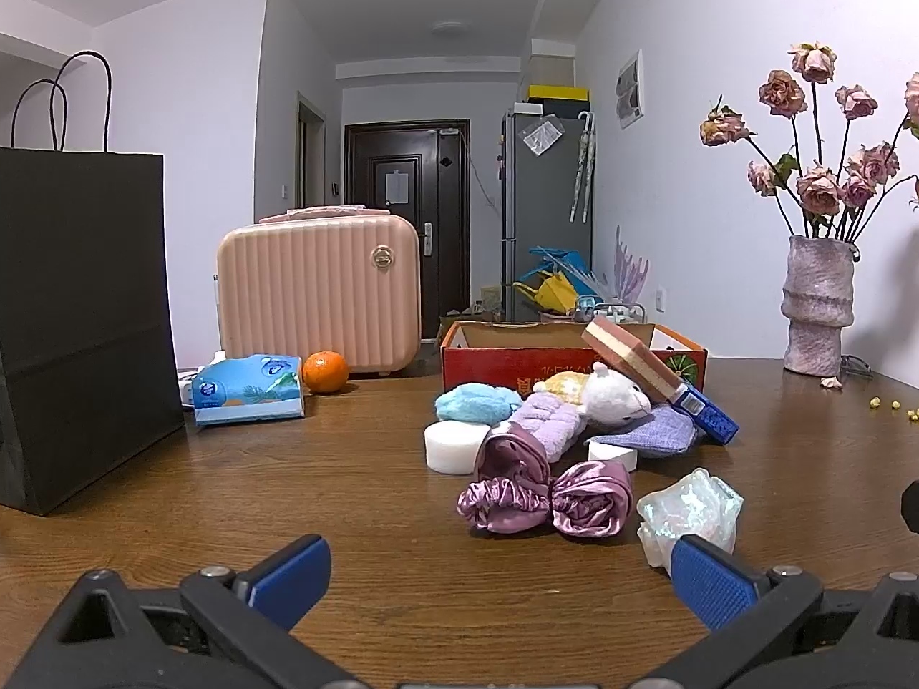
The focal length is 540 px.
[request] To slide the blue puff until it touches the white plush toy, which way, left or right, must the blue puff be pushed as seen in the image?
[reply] right
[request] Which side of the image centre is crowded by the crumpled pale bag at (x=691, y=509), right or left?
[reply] right
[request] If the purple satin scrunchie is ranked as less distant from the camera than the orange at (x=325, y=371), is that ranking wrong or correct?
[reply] correct
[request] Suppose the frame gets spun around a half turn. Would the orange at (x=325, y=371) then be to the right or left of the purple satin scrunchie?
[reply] right
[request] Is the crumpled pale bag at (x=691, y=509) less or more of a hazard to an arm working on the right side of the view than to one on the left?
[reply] more
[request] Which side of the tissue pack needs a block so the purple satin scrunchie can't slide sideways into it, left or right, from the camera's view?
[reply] right
